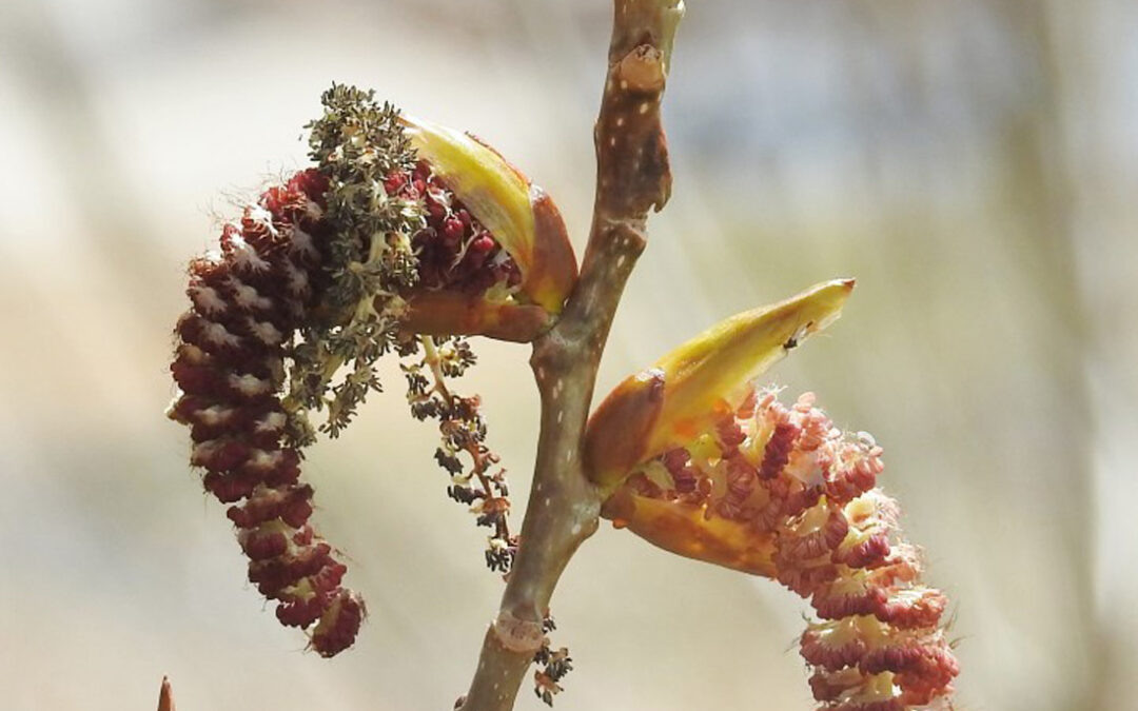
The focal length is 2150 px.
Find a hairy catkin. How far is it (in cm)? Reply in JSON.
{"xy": [256, 409], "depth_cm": 14.6}
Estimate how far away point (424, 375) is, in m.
0.17
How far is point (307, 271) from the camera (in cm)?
14.8
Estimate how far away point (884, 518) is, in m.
0.16
